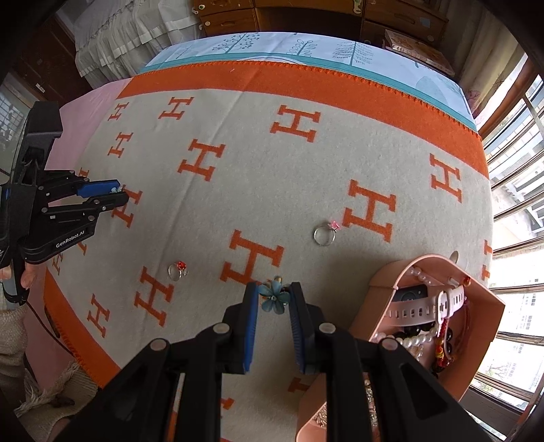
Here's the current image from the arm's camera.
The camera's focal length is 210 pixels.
How much farther off is the surface at (223, 197) than the pink jewelry box at pixel (384, 289)? -> 6.6 centimeters
Any idea how far the surface at (438, 311) is from the surface at (223, 197)? -> 18.9 centimeters
What's the camera depth reading for the surface at (360, 251)? -> 15.9 centimeters
i need the depth for the surface at (221, 225) -> 18.0 centimeters
Pick the farther one: the surface at (438, 311) or the grey blanket at pixel (272, 190). -> The grey blanket at pixel (272, 190)
Which one is farther, camera-wise: the surface at (425, 283) or the surface at (334, 116)? -> The surface at (334, 116)
Depth estimate for the surface at (435, 244), please. -> 14.9 centimeters
